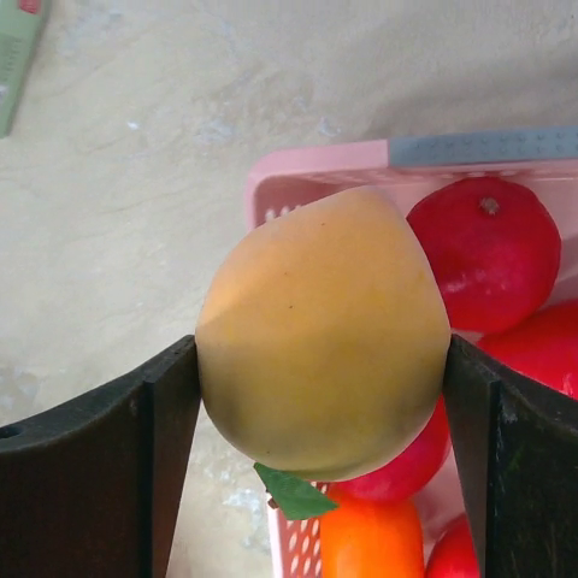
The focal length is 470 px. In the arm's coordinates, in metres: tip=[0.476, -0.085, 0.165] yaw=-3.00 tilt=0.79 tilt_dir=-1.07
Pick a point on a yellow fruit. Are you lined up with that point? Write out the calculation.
Yellow fruit: pixel (324, 334)
Spot straight below the gripper: (322, 345)
Offset right in the picture ≈ 0.009 m
Offset up in the picture ≈ 0.010 m
Picture right, in the arm's axes = (cos(yaw), sin(yaw)) = (cos(-3.00), sin(-3.00)) = (-0.990, -0.141)
Picture up, in the arm's axes = (-sin(yaw), cos(yaw)) = (0.141, -0.990)
Move = offset right * picture right + offset up * picture up = 0.009 * (-0.990, -0.141) + 0.010 * (0.141, -0.990) = (-0.007, -0.011) m
Goal = tip + move = (0.476, -0.085) + (-0.007, -0.011) = (0.469, -0.096) m
Distance to move = sqrt((-0.007)^2 + (-0.011)^2) = 0.013 m
Lined up (within 0.02 m)? 0.013 < 0.02, so yes
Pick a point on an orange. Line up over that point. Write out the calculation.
Orange: pixel (370, 538)
Spot straight below the gripper: (322, 345)
Offset right in the picture ≈ -0.003 m
Offset up in the picture ≈ -0.130 m
Picture right, in the arm's axes = (cos(yaw), sin(yaw)) = (cos(-3.00), sin(-3.00)) = (-0.990, -0.141)
Picture up, in the arm's axes = (-sin(yaw), cos(yaw)) = (0.141, -0.990)
Move = offset right * picture right + offset up * picture up = -0.003 * (-0.990, -0.141) + (-0.130) * (0.141, -0.990) = (-0.015, 0.129) m
Goal = tip + move = (0.476, -0.085) + (-0.015, 0.129) = (0.461, 0.044) m
Distance to move = sqrt((-0.015)^2 + 0.129^2) = 0.130 m
Already lined up (within 0.02 m)? 0.130 >= 0.02, so no
